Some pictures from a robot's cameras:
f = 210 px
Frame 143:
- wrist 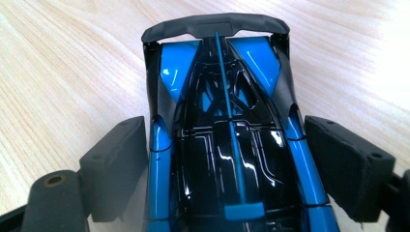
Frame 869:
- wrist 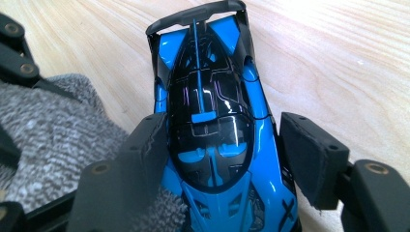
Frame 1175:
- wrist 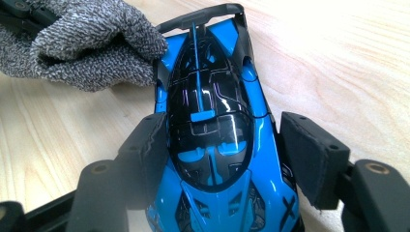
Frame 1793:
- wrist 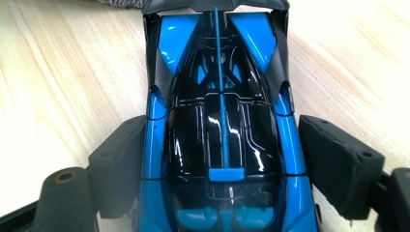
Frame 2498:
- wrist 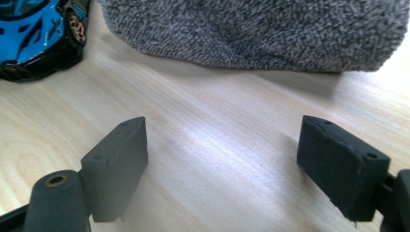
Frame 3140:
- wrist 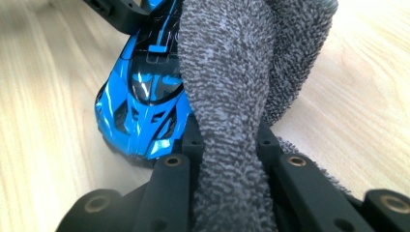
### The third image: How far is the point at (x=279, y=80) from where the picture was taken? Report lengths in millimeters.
About 140 millimeters.

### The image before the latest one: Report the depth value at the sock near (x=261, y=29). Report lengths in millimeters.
About 108 millimeters.

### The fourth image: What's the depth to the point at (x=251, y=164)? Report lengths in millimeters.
About 72 millimeters.

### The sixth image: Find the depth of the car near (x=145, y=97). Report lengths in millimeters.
About 125 millimeters.

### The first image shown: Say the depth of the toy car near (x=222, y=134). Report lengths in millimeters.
About 75 millimeters.

